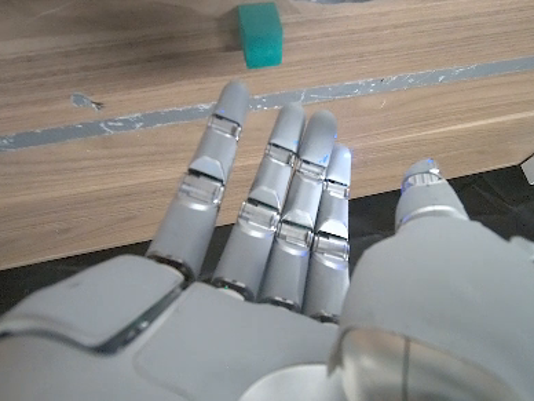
Edge to edge, how wide is the small green block?
[a] 2.7 centimetres
[b] 3.9 centimetres
[a]
